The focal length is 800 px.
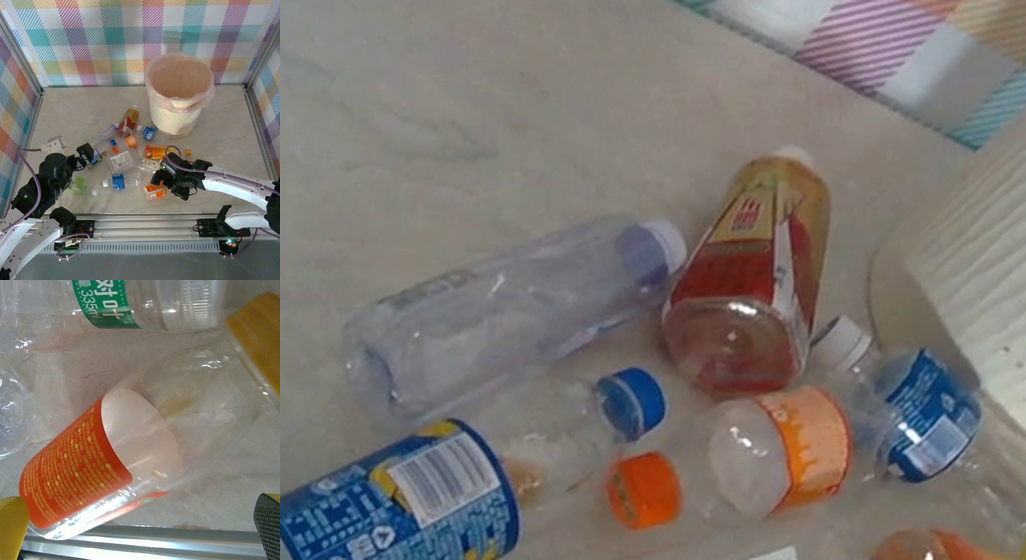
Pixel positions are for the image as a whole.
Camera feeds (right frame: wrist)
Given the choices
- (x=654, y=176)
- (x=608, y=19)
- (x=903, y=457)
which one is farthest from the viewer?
(x=608, y=19)

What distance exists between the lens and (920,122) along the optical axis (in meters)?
0.737

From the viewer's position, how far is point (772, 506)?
0.365 metres

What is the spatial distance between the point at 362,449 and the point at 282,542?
0.085m

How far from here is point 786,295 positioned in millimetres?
388

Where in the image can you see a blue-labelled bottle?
(384, 531)

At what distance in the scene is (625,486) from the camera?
1.121ft

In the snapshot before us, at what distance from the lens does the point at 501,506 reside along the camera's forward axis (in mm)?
283

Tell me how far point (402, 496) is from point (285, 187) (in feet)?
0.607

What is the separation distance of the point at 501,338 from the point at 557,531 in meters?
0.089

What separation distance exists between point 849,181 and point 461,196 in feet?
1.031

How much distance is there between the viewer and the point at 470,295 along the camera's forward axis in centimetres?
33.2

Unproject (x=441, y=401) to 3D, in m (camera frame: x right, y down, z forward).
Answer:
(-0.085, 0.049, 0.316)

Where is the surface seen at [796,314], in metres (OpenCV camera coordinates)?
(0.070, 0.017, 0.393)

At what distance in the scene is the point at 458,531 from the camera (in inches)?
10.70

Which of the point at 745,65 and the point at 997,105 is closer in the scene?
the point at 745,65

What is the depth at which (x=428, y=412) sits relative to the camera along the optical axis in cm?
31.5

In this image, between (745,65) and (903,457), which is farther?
(745,65)
